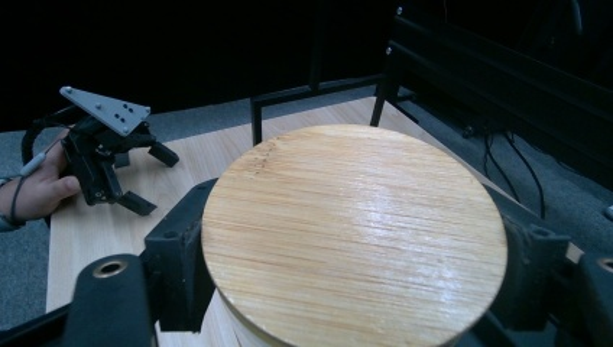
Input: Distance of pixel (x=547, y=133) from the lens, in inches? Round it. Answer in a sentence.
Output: The distance between the lens and pixel (x=547, y=133) is 11 inches.
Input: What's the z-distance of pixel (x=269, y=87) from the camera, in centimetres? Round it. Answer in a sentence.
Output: The camera is separated from pixel (x=269, y=87) by 163 centimetres.
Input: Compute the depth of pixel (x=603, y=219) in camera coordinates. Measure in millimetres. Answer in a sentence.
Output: Relative to the camera, pixel (x=603, y=219) sits at a depth of 1341 millimetres.
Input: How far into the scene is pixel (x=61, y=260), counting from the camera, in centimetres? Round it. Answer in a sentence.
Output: Pixel (x=61, y=260) is at a depth of 35 centimetres.
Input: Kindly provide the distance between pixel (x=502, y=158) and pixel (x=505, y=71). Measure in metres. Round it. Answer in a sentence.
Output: Pixel (x=505, y=71) lies at a distance from pixel (x=502, y=158) of about 1.56 metres.
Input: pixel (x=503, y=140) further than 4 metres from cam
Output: No
